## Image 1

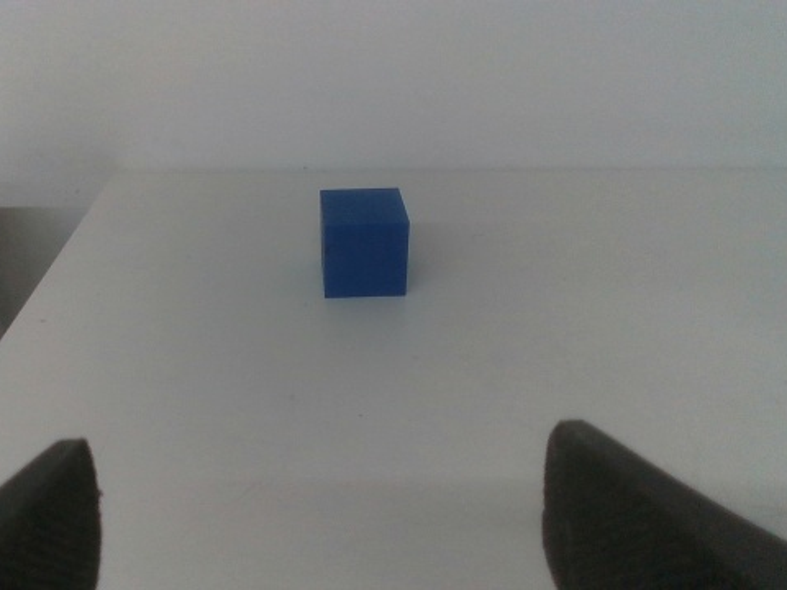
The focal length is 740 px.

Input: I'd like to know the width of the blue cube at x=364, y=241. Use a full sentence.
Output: The estimated width of the blue cube at x=364, y=241 is 50 millimetres.
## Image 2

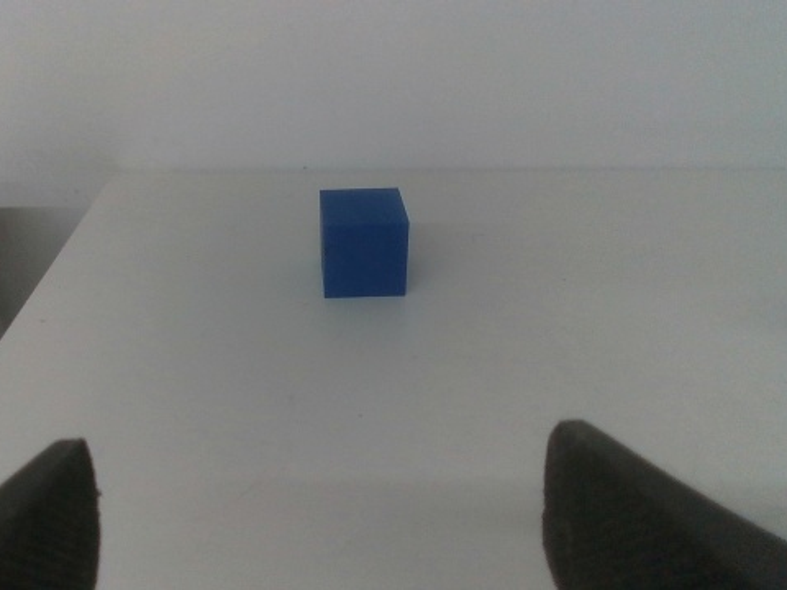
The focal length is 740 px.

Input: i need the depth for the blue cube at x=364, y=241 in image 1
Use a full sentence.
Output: Looking through the camera, the blue cube at x=364, y=241 in image 1 is about 431 millimetres away.
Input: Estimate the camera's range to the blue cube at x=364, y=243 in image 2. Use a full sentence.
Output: The camera depth at the blue cube at x=364, y=243 in image 2 is 432 millimetres.
